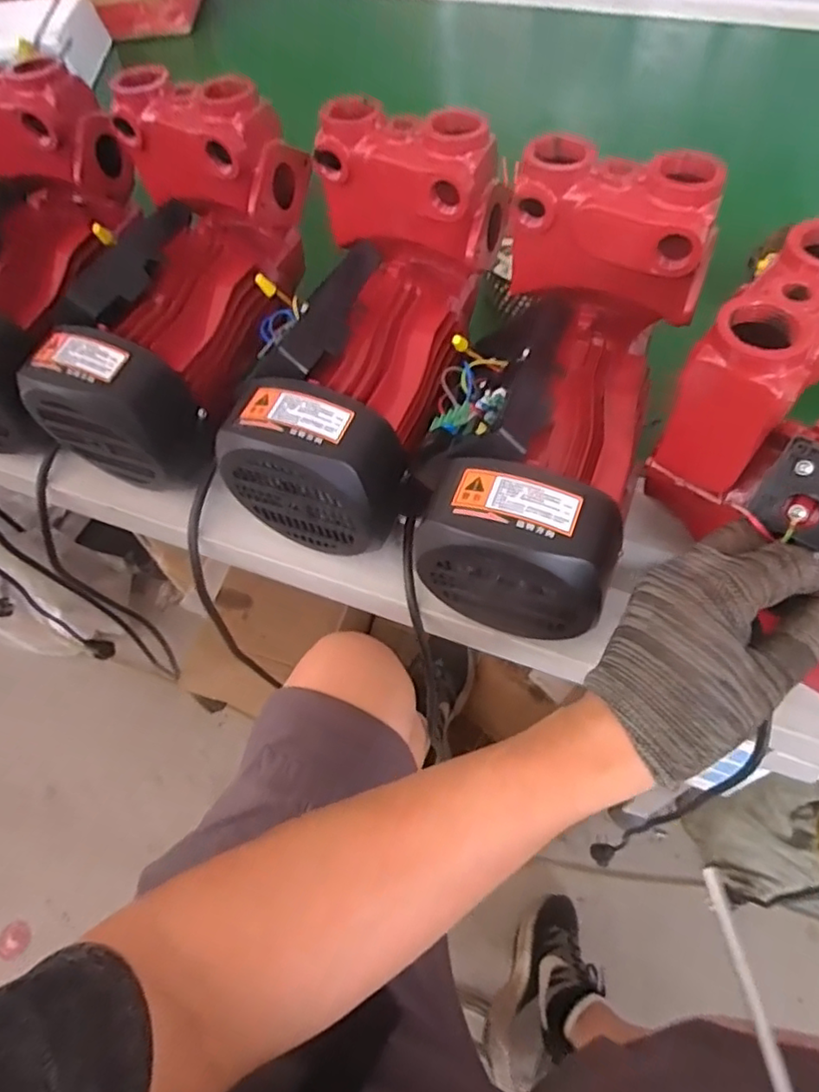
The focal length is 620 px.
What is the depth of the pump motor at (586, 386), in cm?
38.1
